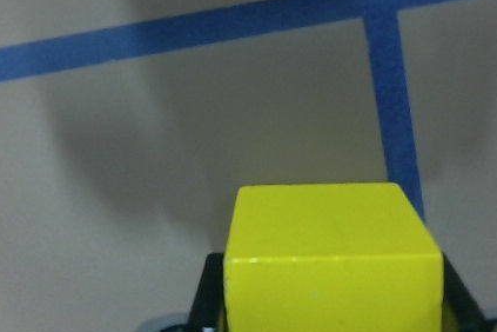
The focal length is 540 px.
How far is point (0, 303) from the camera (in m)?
0.17
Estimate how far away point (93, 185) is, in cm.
17.0
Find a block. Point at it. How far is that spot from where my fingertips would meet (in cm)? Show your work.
Where the fingertips would meet: at (325, 281), depth ~ 16.0 cm
Block: at (333, 265), depth ~ 12.4 cm
Forward = object depth - fingertip depth = 12.4 - 16.0 = -3.6 cm
Right of the fingertips ~ -0.1 cm
Down from the fingertips ~ -1.6 cm
Total distance = sqrt(forward**2 + right**2 + down**2) = sqrt((-3.6)**2 + (-0.1)**2 + (-1.6)**2) = 3.9 cm
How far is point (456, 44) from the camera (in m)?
0.17
